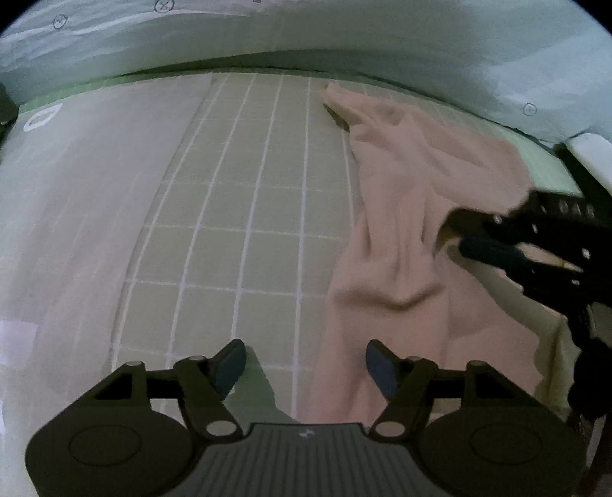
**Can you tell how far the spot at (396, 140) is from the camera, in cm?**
25.4 cm

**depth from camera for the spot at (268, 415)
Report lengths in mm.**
139 mm

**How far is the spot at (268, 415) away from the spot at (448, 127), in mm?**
388 mm

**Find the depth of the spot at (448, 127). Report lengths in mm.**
313 mm

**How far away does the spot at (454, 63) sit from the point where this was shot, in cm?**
29.2 cm

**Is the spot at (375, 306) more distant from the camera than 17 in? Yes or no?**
no

